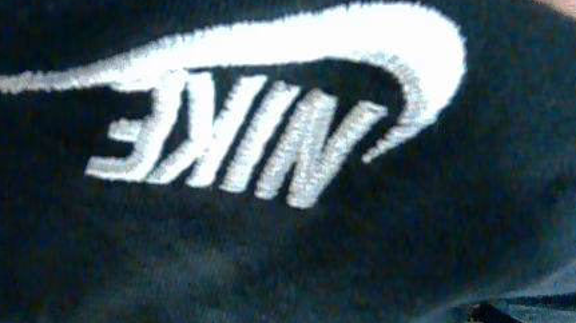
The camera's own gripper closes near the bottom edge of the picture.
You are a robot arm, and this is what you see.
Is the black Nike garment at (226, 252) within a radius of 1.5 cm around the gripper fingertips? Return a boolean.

false

